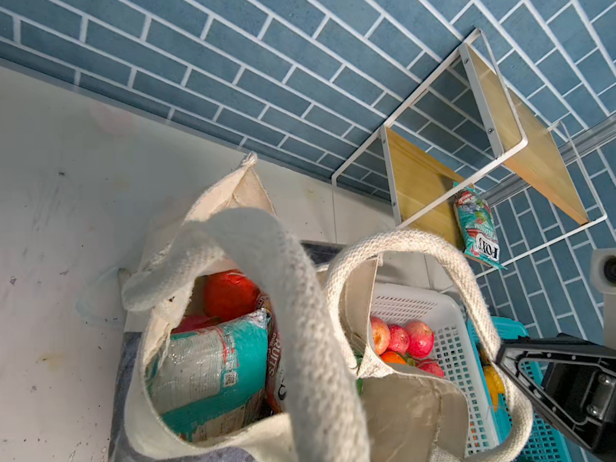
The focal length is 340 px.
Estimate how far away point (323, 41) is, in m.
0.491
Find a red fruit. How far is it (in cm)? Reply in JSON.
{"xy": [420, 334], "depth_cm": 64.1}
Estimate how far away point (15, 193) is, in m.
0.389
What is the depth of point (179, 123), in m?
0.577
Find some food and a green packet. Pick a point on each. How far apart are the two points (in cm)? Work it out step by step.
Food: at (385, 338), depth ≈ 56.9 cm
Green packet: at (475, 216), depth ≈ 65.3 cm
Offset in the image plane ≈ 26.7 cm
Depth offset = 65.3 - 56.9 = 8.4 cm
Total distance = √(offset in the image plane² + depth offset²) = √(26.7² + 8.4²) = 28.0 cm
